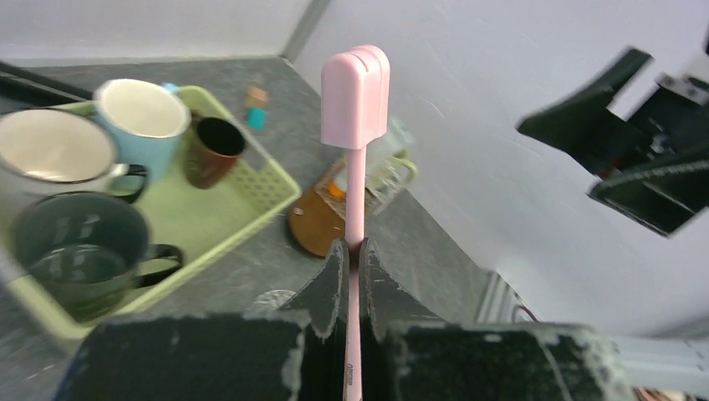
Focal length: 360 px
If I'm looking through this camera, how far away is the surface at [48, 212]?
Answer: 290 mm
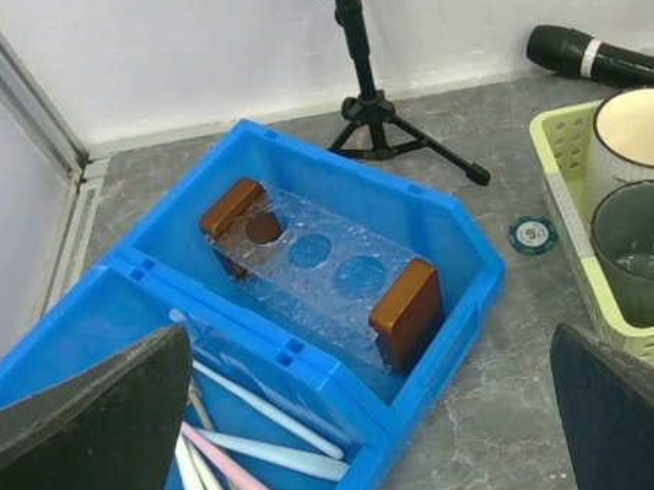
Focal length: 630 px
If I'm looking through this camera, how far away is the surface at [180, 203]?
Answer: 489 mm
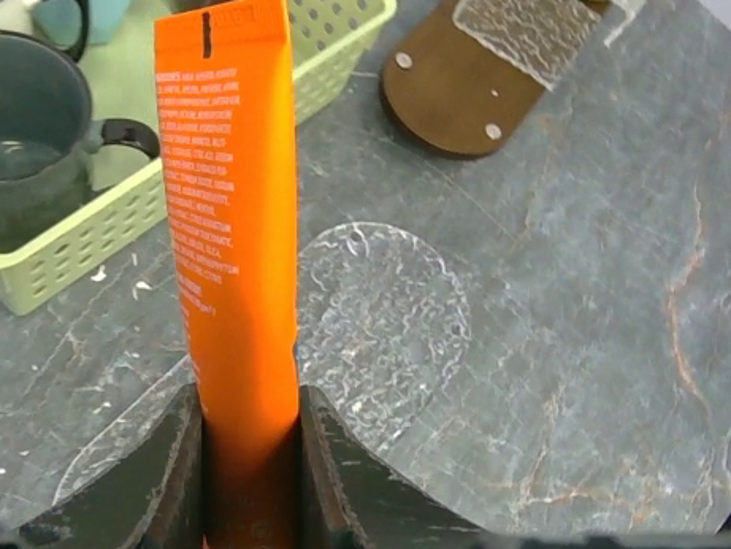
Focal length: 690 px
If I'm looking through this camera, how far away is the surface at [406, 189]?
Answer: 475 mm
